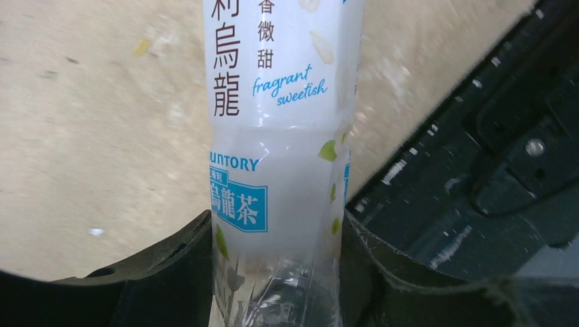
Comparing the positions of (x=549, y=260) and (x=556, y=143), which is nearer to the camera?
(x=556, y=143)

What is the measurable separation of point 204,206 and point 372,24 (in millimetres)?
134

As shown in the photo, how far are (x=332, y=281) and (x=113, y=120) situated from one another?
13.3 cm

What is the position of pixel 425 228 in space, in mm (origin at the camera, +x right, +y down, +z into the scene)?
(80, 38, 178)

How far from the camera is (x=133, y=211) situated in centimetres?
16.2

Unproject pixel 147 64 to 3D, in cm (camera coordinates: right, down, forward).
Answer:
(-7.3, -5.1, 14.6)

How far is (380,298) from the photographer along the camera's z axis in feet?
0.223

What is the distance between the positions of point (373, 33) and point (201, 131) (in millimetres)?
105

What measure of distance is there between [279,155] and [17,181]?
150 millimetres

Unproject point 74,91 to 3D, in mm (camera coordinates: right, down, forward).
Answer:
(-110, -38, 145)

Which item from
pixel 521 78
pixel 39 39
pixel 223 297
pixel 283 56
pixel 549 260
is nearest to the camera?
pixel 283 56

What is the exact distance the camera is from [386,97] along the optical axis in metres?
0.163

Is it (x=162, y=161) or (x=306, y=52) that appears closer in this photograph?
(x=306, y=52)

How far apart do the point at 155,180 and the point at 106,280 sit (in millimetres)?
104

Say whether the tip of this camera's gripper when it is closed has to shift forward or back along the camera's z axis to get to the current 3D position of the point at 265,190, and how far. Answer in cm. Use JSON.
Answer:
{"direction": "back", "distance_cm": 4.8}

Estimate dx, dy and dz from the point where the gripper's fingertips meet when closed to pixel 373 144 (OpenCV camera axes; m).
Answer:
(0.053, -0.036, 0.020)

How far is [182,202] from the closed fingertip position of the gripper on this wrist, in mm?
57

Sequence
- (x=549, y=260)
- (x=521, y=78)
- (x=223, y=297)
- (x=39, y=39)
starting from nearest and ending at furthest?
(x=223, y=297) < (x=39, y=39) < (x=521, y=78) < (x=549, y=260)

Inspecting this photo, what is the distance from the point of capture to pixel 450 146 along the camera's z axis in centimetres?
16.9

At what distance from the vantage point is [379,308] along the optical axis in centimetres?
6.9

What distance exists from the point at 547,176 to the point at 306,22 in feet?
0.569

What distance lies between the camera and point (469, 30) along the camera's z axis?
0.522ft

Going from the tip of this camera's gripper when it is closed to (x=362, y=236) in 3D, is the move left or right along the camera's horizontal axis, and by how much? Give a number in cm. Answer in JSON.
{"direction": "right", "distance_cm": 3.1}

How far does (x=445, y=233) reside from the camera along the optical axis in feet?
0.587

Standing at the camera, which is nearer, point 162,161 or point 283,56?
point 283,56

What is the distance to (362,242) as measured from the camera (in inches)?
3.86

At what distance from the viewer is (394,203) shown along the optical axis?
0.174m
